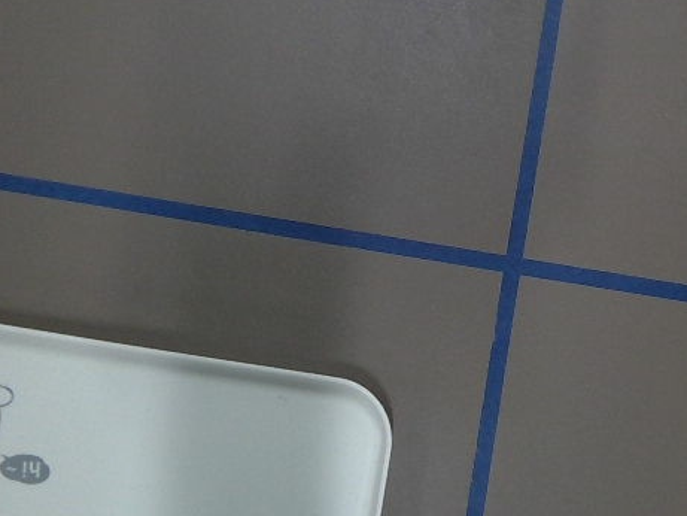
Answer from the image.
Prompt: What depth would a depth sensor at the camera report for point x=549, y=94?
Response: 409 mm.

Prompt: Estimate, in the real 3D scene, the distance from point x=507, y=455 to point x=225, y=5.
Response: 319 mm.

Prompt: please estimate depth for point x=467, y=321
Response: 402 mm.

